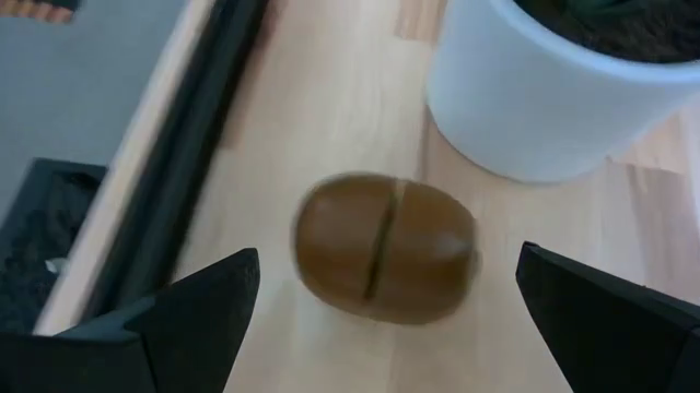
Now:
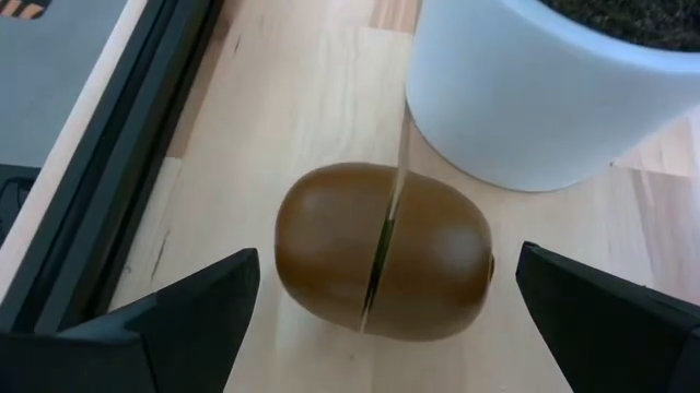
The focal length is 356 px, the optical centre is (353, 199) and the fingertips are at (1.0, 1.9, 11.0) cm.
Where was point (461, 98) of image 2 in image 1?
[475, 101]
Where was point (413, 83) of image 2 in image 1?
[434, 89]
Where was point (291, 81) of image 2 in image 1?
[326, 84]
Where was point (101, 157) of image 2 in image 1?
[166, 155]
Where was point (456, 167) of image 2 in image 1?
[469, 160]
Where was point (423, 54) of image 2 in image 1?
[444, 62]
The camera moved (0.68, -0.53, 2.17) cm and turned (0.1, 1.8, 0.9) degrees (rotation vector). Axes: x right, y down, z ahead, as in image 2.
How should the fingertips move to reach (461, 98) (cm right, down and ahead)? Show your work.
Same point in image 1: (475, 101)
Lens distortion: small
With the camera's turn undone = (475, 101) rotated by (-0.1, -1.8, -0.9) degrees = (461, 101)
Disparity in y = 101 - 98 = 3 px, too small to triangulate
Depth by eye ~ 12.0 cm
Right of the camera = (x - centre x) * depth / focal length = (461 - 353) * 12.0 / 356 = 3.6 cm
Down from the camera = (y - centre y) * depth / focal length = (98 - 199) * 12.0 / 356 = -3.4 cm
Offset = (right, down, depth) - fingertips = (3.6, -3.4, 12.0) - (1.0, 1.9, 11.0) = (2.6, -5.3, 1.0) cm
If I closed now, would that point be between the fingertips? no
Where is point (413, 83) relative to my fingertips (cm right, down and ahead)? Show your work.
Same point in image 1: (434, 89)
Lens distortion: small
With the camera's turn undone = (434, 89) rotated by (-0.1, -1.8, -0.9) degrees = (421, 89)
Disparity in x = 421 - 413 = 8 px, too small to triangulate
Depth by eye ~ 14.7 cm
Right of the camera = (x - centre x) * depth / focal length = (413 - 353) * 14.7 / 356 = 2.5 cm
Down from the camera = (y - centre y) * depth / focal length = (83 - 199) * 14.7 / 356 = -4.8 cm
Offset = (right, down, depth) - fingertips = (2.5, -4.8, 14.7) - (1.0, 1.9, 11.0) = (1.5, -6.7, 3.7) cm
If I closed now, would that point be between the fingertips? no
